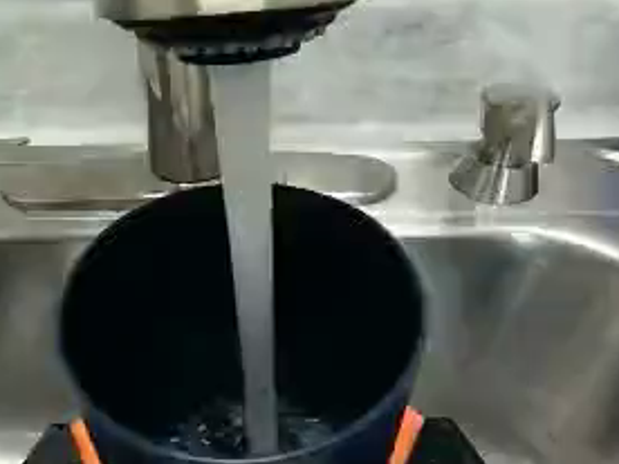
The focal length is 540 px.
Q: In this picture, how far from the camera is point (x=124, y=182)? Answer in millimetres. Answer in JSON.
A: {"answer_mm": 346}
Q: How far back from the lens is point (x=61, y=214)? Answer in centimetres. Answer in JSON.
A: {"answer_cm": 33.2}
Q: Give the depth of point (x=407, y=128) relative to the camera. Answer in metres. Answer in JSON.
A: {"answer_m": 0.426}
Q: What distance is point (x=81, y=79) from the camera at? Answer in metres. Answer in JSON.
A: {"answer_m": 0.393}
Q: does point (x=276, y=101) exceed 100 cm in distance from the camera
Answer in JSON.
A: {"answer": false}
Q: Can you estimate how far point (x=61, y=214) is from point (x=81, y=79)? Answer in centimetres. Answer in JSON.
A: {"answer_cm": 11.7}
